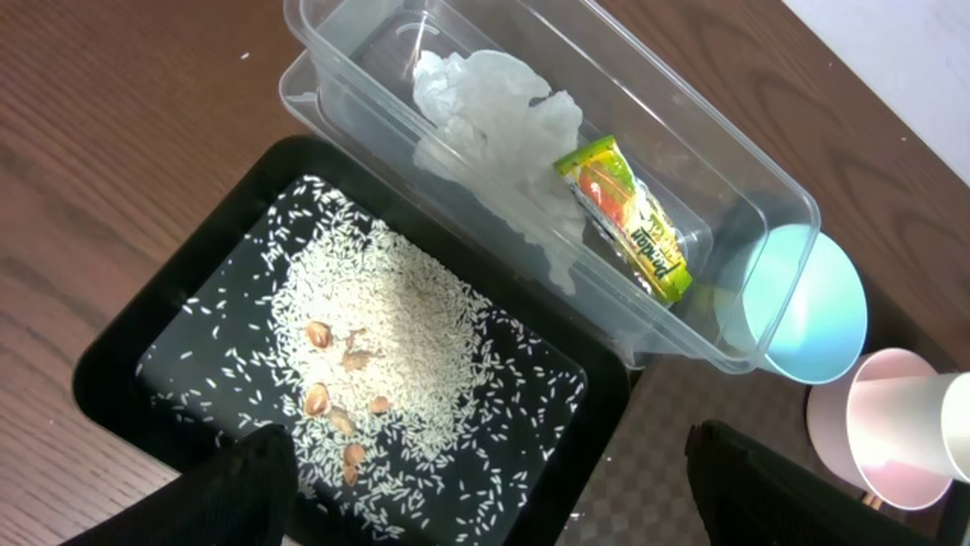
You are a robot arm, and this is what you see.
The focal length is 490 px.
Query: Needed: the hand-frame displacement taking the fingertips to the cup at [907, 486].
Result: 0.32 m right, 0.24 m down and 0.20 m forward from the fingertips.
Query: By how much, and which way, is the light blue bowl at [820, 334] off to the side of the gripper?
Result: My estimate is 0.27 m right.
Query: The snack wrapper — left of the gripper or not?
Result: No
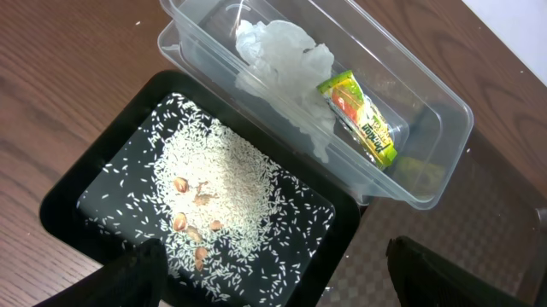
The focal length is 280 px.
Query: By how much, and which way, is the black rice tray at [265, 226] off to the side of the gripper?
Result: My estimate is 0.01 m left.
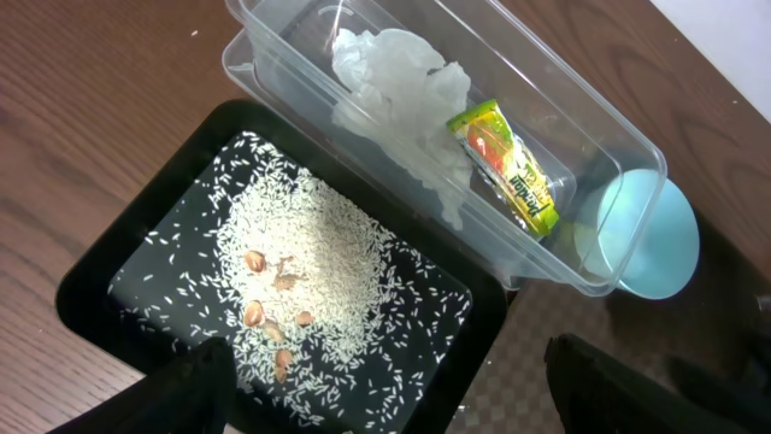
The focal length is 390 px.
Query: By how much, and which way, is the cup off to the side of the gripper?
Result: My estimate is 0.26 m right.
